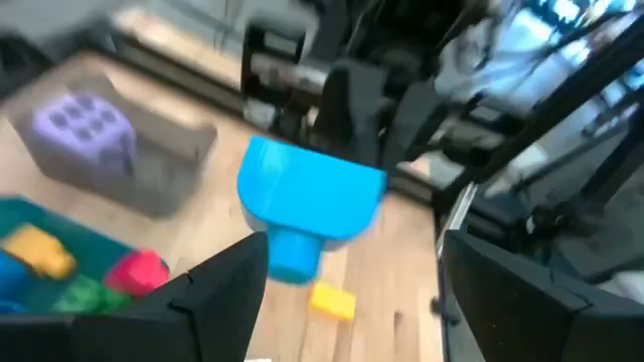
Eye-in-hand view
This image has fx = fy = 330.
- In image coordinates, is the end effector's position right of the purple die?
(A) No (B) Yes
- (B) Yes
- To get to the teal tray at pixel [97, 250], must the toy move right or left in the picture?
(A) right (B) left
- (B) left
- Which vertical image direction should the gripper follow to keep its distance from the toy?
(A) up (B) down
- (A) up
